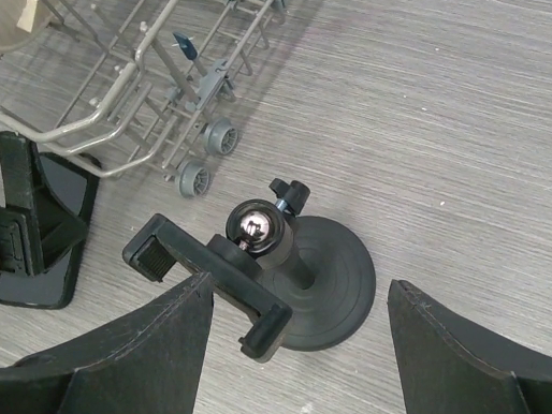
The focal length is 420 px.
**Question:** Could you estimate how far the clamp cradle @ (310, 300) is from the camera?
1) 0.172 m
2) 0.338 m
3) 0.088 m
**Answer:** 2)

**Question:** Would you say the rack @ (101, 50) is left or right of the gripper?
1) left
2) right
**Answer:** 1)

**Question:** How far left or right of the fingertips is the clamp cradle @ (310, 300)?
**Answer:** 0.006 m right.

